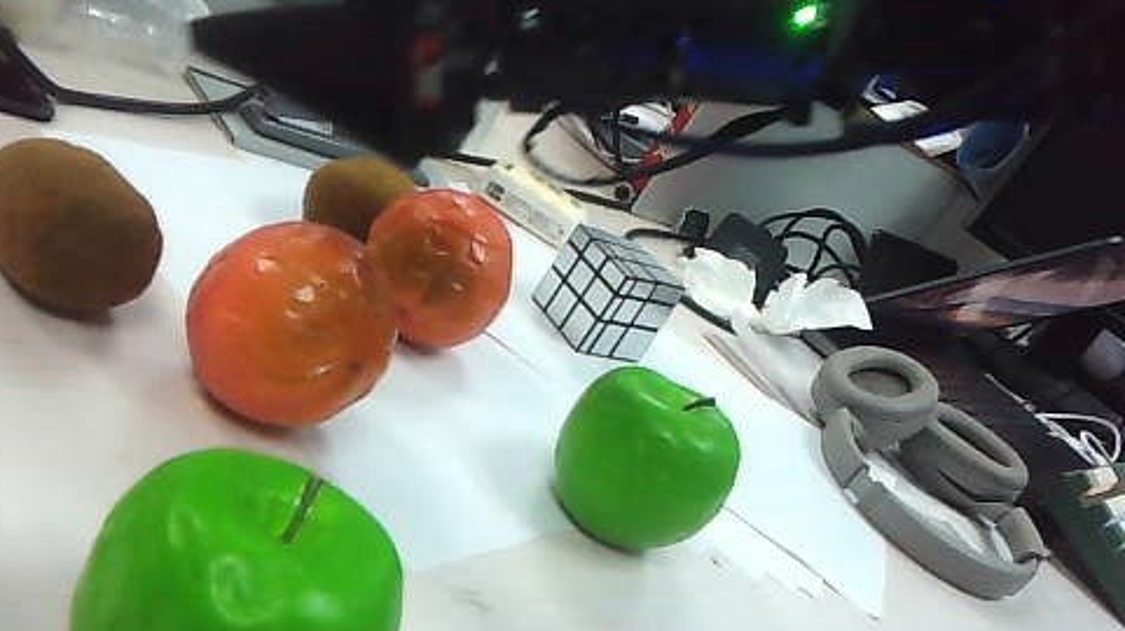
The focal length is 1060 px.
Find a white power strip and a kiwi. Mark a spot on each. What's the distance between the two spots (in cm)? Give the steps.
White power strip: at (539, 206), depth ≈ 77.8 cm
Kiwi: at (71, 232), depth ≈ 37.8 cm
Offset across the image ≈ 20.1 cm
Depth offset = 77.8 - 37.8 = 40.0 cm
Total distance = √(offset across the image² + depth offset²) = √(20.1² + 40.0²) = 44.8 cm
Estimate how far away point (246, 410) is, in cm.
39.2
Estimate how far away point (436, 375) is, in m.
0.522
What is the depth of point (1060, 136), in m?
1.153
